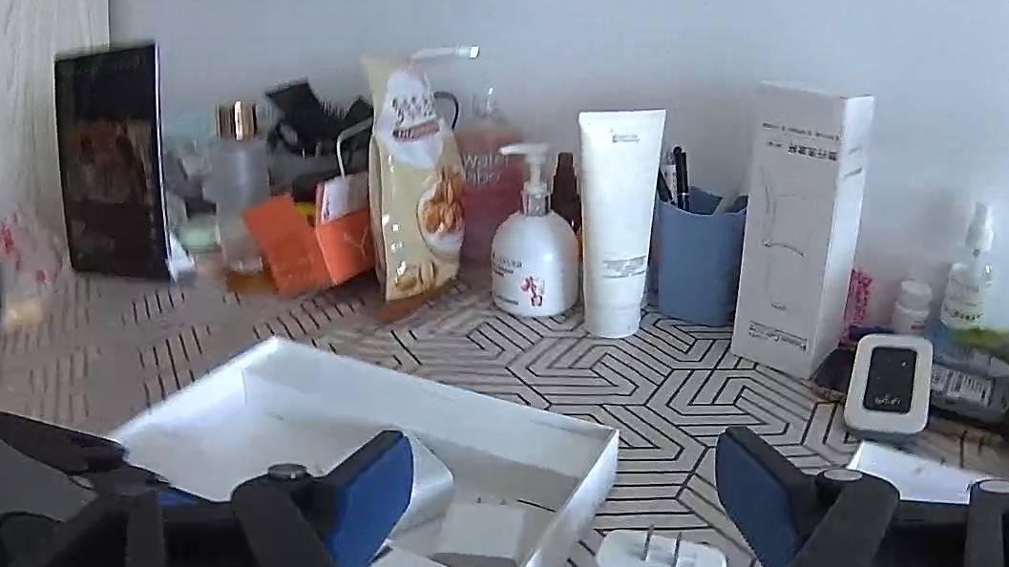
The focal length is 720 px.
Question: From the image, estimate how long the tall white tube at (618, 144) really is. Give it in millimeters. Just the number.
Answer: 182

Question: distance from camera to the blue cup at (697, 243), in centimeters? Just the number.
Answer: 58.7

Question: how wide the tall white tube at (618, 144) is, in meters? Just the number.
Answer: 0.055

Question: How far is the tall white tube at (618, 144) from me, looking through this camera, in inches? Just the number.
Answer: 21.3

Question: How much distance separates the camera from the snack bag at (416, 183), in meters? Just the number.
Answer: 0.582

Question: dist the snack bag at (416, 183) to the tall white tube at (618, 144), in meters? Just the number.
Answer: 0.170

